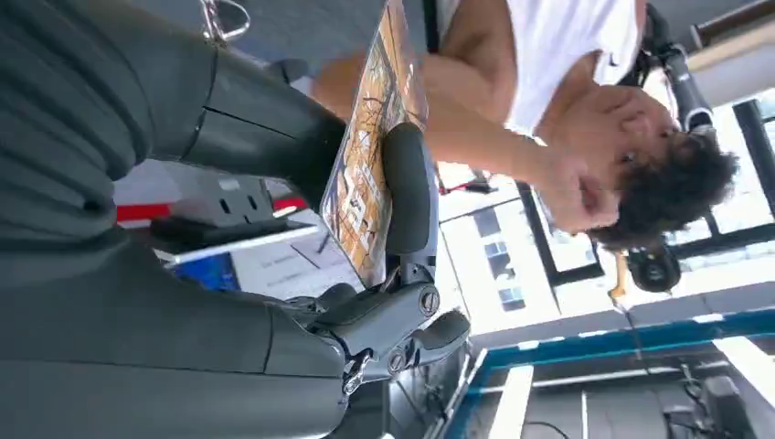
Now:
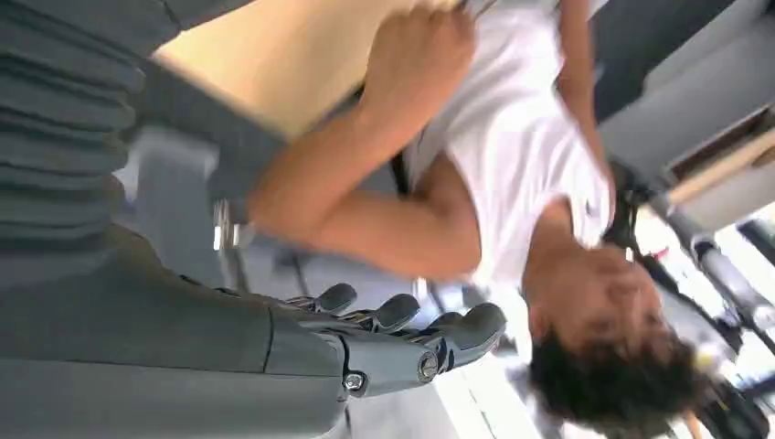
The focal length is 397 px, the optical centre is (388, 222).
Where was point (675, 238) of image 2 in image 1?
[675, 107]
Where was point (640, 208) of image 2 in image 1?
[652, 71]
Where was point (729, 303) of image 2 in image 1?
hidden
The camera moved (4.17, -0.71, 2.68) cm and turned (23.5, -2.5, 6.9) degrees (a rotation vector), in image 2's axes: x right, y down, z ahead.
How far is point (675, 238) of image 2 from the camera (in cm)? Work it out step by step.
In image 1: (675, 107)
Lens distortion: small
With the camera's turn undone = (675, 107) rotated by (-23.5, 2.5, -6.9) degrees = (681, 238)
Shift in x = 681 − 675 = 6 px, too small to triangulate
Depth by eye ≈ 150.7 cm
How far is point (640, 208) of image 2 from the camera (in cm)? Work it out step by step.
In image 1: (652, 71)
Lens distortion: small
With the camera's turn undone = (652, 71) rotated by (-23.5, 2.5, -6.9) degrees = (645, 209)
Shift in x = 645 − 640 = 5 px, too small to triangulate
Depth by eye ≈ 167.1 cm
